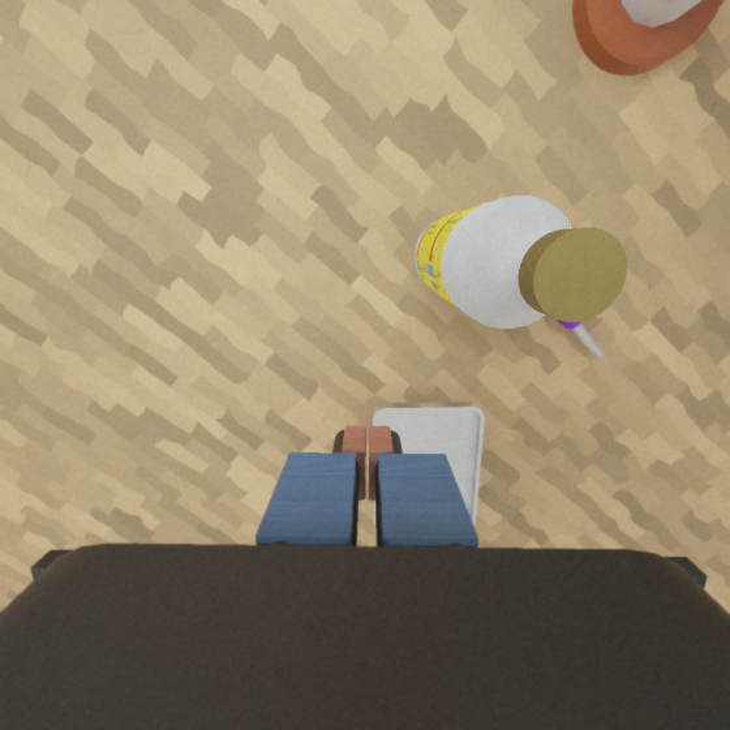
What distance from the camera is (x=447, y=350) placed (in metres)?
0.332

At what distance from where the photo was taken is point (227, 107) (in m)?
0.275

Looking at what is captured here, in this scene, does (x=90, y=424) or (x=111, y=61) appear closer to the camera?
(x=111, y=61)

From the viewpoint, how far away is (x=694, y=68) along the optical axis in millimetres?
266

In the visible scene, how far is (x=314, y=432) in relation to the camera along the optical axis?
0.358 m

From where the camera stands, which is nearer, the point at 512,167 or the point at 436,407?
the point at 512,167

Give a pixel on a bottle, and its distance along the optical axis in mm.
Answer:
(496, 253), 151 mm

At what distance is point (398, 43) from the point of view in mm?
263

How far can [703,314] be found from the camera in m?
0.321

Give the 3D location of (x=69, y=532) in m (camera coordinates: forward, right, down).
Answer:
(0.396, -0.310, 0.176)

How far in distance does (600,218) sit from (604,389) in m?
0.148

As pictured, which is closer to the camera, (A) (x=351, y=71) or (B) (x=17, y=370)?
(A) (x=351, y=71)

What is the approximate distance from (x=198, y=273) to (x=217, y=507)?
0.768ft

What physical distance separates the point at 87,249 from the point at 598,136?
40.7 cm

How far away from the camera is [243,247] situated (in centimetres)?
30.5

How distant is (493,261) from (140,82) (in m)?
0.292

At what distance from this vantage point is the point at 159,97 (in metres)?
0.273

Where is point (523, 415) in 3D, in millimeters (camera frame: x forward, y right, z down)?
(351, 148, 47)

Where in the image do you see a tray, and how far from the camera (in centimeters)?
[441, 436], 35.5 centimeters
